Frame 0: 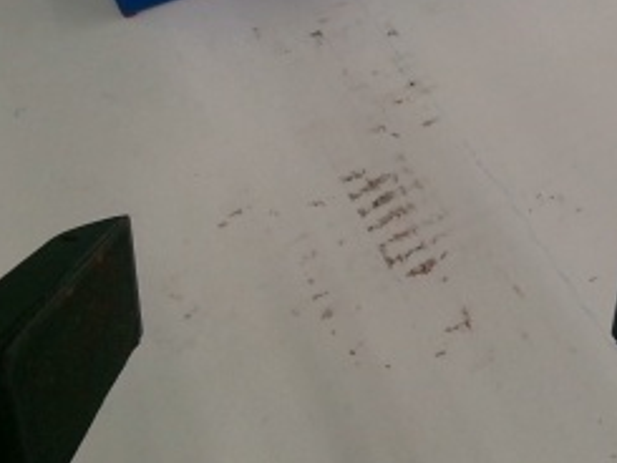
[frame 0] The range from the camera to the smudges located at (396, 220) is 29.9 cm.
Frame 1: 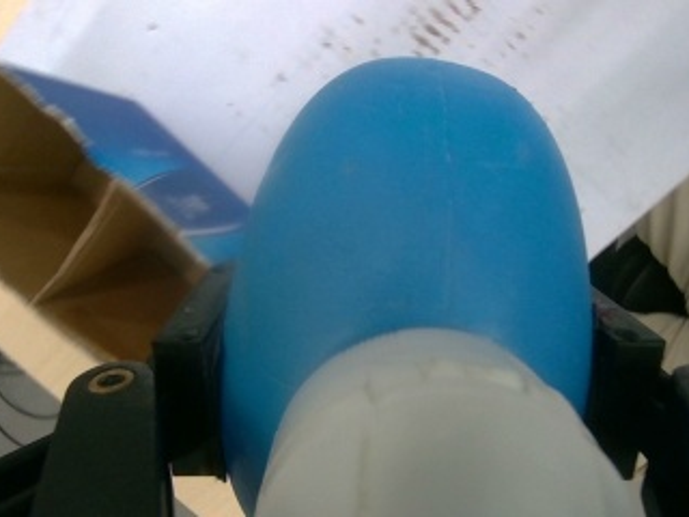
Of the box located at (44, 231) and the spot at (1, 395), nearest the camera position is the box located at (44, 231).
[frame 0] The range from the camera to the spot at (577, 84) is 33.6 cm.
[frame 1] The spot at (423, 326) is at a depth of 6.4 cm.
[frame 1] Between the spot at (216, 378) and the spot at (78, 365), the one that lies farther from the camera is the spot at (78, 365).
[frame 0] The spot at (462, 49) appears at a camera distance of 35.5 cm.
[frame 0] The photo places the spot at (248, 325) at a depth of 27.7 cm.
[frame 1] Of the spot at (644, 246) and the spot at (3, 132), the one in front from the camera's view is the spot at (3, 132).
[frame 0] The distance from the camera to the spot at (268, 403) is 25.8 cm.
